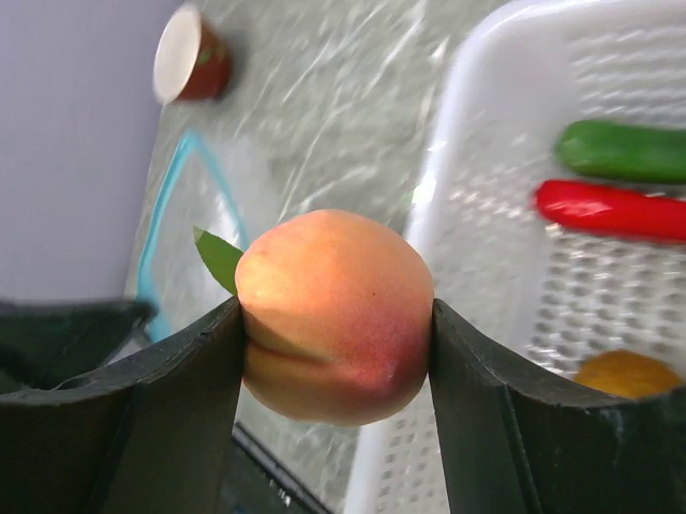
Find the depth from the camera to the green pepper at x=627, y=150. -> 219 millimeters.
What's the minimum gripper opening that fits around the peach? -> 57 millimeters.
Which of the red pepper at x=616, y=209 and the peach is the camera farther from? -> The red pepper.
